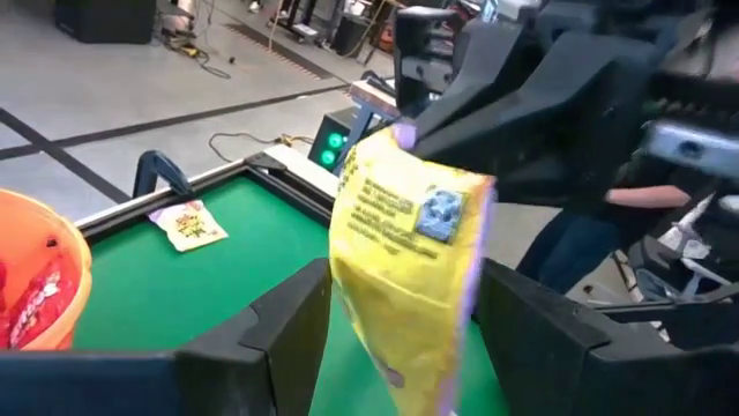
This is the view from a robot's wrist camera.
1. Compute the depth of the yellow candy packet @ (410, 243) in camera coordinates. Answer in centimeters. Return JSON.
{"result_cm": 9.3}
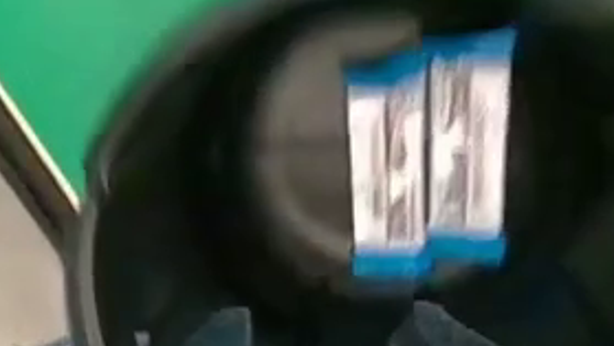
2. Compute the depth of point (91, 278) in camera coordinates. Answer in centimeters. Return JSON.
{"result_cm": 17.6}
